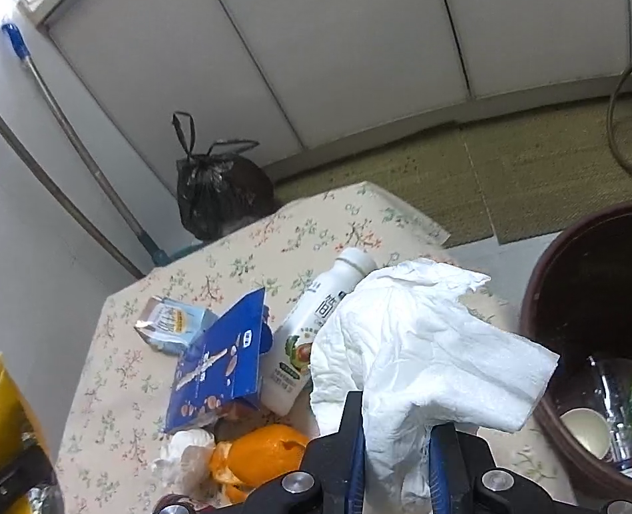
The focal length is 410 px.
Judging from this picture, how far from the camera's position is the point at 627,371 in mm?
388

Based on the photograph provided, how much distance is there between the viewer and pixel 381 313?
124mm

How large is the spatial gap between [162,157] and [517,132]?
860 millimetres

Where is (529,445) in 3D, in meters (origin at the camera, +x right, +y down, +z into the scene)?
(0.145, 0.132, 0.237)

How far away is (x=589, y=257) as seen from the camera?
0.311m

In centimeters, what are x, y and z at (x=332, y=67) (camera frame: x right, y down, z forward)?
(2.0, -39.9, 80.1)

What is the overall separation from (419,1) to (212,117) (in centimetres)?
51.5

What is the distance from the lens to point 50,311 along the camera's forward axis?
25.98 inches

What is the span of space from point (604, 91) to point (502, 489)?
1.018 metres

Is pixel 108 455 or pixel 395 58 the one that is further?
pixel 395 58

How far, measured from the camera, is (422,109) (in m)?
0.862

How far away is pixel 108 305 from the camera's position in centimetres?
59.7

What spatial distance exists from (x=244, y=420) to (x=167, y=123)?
78.9 cm

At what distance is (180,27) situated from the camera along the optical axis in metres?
0.734

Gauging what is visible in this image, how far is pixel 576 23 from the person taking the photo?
0.631 metres

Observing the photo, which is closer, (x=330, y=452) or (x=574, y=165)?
(x=330, y=452)

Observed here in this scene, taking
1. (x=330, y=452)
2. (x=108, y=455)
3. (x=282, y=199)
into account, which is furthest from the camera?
(x=282, y=199)

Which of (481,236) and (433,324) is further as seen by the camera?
(481,236)

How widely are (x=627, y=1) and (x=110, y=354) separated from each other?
45.03 inches

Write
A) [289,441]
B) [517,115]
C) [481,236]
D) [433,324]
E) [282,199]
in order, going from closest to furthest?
[433,324], [289,441], [481,236], [517,115], [282,199]

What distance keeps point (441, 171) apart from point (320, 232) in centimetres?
46.5

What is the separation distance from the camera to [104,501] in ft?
1.263

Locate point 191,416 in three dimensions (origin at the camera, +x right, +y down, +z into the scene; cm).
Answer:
(-11.3, 13.4, 32.9)
